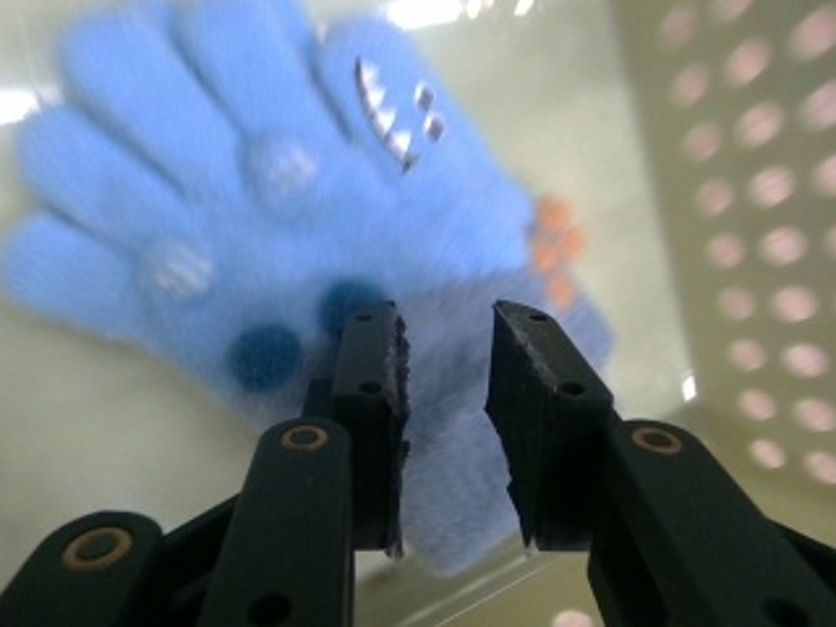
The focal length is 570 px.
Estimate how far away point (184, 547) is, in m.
0.062
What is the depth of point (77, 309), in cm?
9.3
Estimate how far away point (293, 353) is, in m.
0.099
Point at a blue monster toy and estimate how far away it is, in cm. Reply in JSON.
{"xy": [265, 176], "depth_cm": 9.6}
